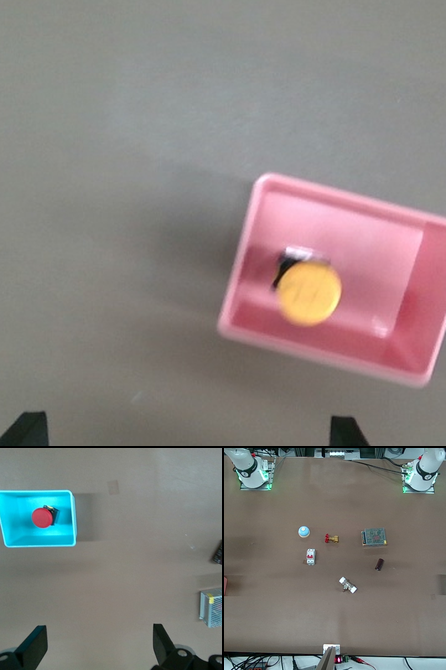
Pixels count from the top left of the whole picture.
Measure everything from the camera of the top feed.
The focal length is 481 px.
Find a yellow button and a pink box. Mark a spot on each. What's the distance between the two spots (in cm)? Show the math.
Yellow button: at (306, 293), depth ≈ 30.5 cm
Pink box: at (439, 289), depth ≈ 33.4 cm
Gap across the image ≈ 9.8 cm
Depth gap = 33.4 - 30.5 = 2.9 cm
Total distance = sqrt(gap across the image^2 + depth gap^2) = sqrt(9.8^2 + 2.9^2) = 10.2 cm
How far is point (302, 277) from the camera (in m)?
0.305
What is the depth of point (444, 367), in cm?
39.0
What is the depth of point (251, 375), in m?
0.400
